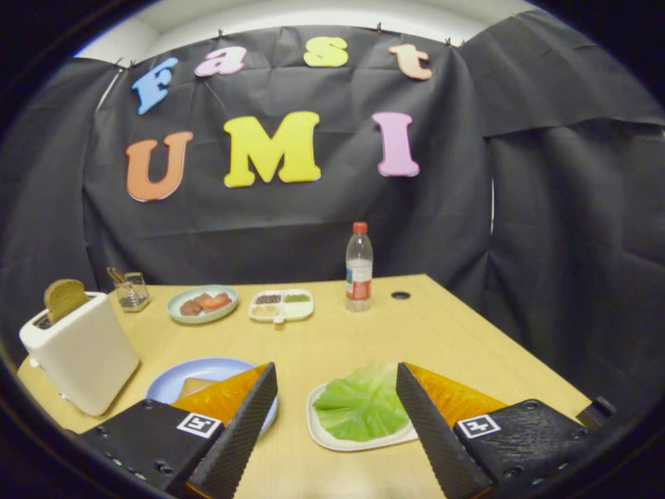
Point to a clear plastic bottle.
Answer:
(358, 267)

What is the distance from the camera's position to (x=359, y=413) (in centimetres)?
23.5

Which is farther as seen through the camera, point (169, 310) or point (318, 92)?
point (318, 92)

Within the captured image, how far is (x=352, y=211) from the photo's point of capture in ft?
2.954

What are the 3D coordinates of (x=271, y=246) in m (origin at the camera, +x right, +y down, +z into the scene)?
(-0.223, -0.014, 0.887)

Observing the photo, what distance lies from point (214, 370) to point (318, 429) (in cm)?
20.3

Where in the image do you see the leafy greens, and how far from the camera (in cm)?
(358, 406), 24.8 cm

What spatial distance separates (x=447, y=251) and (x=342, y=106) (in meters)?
0.798

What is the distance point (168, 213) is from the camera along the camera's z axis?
0.797 meters

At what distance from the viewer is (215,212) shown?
83.6 cm

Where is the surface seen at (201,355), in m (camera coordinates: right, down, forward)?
(-0.252, 0.225, 0.379)

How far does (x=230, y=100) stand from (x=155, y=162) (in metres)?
0.416

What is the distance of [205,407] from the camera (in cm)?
7.3

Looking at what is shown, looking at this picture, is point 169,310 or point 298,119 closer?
point 169,310

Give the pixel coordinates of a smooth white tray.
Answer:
[340,444]

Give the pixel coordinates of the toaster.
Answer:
[80, 352]

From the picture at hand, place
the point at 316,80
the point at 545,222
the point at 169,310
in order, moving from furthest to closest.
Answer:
the point at 316,80 → the point at 545,222 → the point at 169,310

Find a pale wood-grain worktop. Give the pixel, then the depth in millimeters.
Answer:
[347,343], 444 millimeters

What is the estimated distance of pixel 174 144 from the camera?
752 mm

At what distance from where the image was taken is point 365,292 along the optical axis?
0.574 m

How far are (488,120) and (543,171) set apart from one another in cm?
37.6

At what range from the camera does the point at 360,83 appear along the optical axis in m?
0.791
